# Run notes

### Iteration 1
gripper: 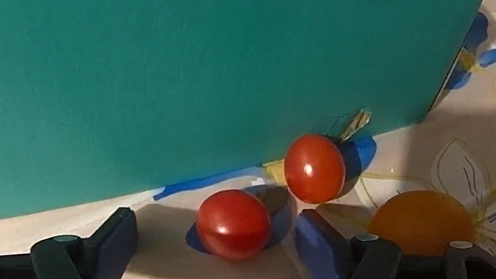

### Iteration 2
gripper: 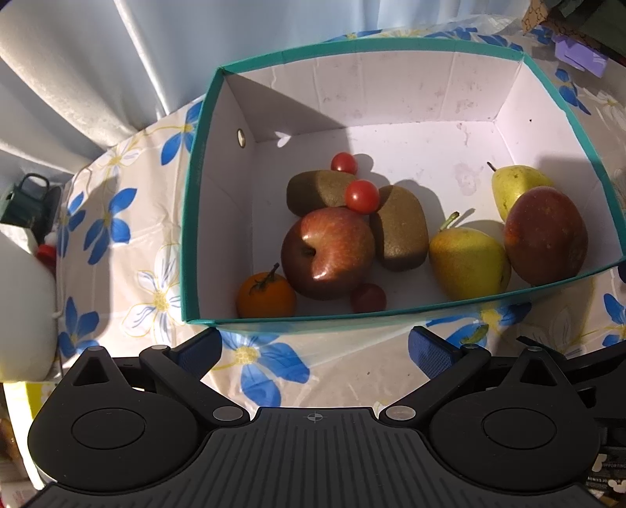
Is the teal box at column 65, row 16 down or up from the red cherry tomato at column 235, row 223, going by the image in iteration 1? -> up
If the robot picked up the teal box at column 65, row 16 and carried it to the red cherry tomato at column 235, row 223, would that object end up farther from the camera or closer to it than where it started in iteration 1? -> farther
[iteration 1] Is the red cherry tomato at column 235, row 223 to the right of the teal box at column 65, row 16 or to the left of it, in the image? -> right
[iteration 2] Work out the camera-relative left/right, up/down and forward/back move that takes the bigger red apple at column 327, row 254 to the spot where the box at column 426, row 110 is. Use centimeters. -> 10.9 centimeters to the right, 15.1 centimeters up and 7.1 centimeters forward
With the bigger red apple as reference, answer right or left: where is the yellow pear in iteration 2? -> right
